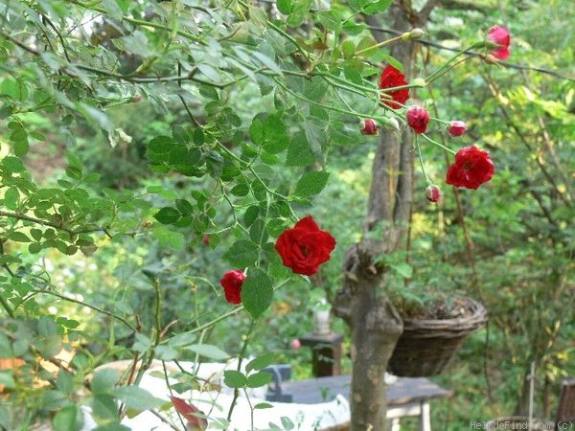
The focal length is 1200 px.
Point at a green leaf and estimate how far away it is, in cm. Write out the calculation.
Pixel: (256, 292)
Endpoints: (256, 318), (257, 268)
Span in pixels = sqrt((257 - 256)^2 + (318 - 268)^2) = 50 px
True span ≈ 4.8 cm
Depth = focal length * true span / span in pixels = 1200 * 4.8 / 50 = 115.2 cm
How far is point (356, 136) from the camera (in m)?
1.215
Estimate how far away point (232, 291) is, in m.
1.285
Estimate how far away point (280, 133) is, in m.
1.188
